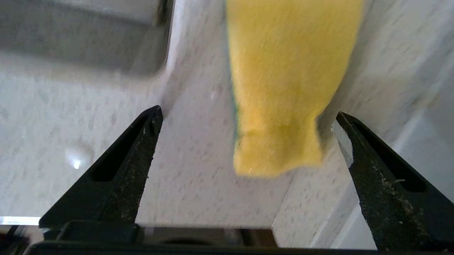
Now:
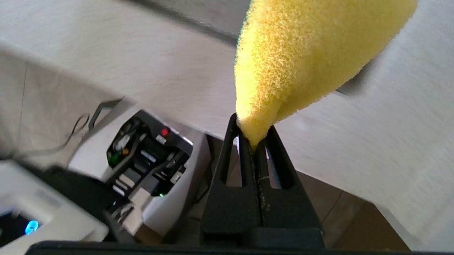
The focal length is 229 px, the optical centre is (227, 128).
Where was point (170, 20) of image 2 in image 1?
out of view
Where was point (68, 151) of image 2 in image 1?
out of view
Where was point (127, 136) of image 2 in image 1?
out of view
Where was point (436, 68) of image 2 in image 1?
out of view
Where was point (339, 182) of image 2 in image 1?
[186, 213]
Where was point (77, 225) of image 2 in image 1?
out of view
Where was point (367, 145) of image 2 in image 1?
[206, 149]
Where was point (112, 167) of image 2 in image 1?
out of view
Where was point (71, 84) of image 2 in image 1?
out of view
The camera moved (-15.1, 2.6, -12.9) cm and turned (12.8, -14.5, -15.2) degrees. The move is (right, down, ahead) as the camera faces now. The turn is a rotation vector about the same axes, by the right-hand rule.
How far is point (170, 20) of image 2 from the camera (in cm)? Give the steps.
Same point in image 1: out of view, so can't triangulate
Depth ≈ 25.4 cm
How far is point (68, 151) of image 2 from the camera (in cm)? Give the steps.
Same point in image 1: out of view, so can't triangulate
Depth ≈ 144.6 cm
